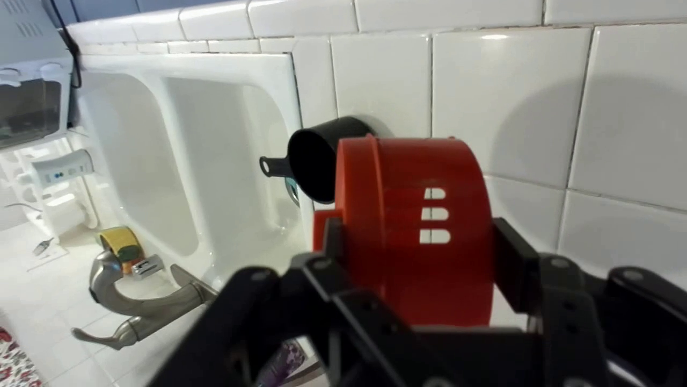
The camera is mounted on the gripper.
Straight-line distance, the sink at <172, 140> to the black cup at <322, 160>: 49.5 centimeters.
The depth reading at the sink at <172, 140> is 77.8 centimeters.
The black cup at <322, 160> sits 40.6 centimeters from the camera.
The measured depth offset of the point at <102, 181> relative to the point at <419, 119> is 75.0 centimeters.
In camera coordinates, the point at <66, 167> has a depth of 105.4 centimeters.
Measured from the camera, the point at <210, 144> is 80.4 centimeters away.
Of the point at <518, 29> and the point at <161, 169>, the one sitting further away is the point at <161, 169>.
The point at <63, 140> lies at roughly 115.1 centimeters from the camera.
